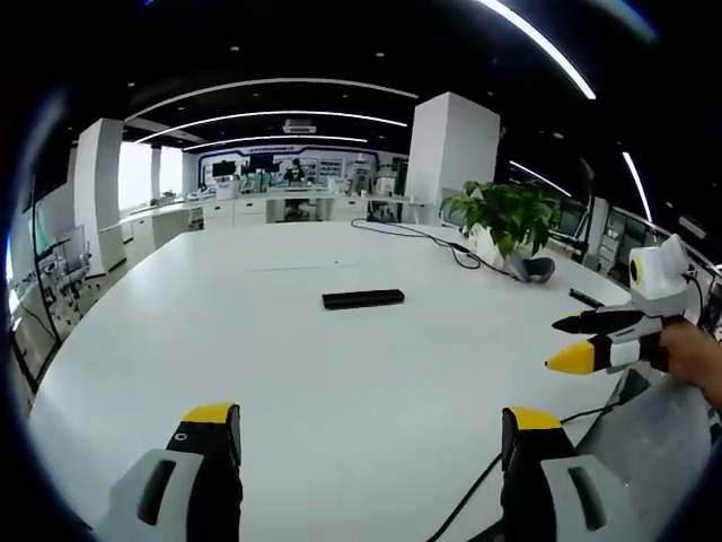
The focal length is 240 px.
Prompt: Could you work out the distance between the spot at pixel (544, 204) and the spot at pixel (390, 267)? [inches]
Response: 20.9 inches.

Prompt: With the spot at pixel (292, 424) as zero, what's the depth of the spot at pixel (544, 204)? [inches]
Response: 14.5 inches.

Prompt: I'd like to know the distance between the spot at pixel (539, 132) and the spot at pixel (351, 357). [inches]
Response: 189.2 inches.

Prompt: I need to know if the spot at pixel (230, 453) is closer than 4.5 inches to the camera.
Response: Yes.

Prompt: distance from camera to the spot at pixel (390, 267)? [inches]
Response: 24.1 inches.

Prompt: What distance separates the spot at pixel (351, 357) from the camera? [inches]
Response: 11.9 inches.

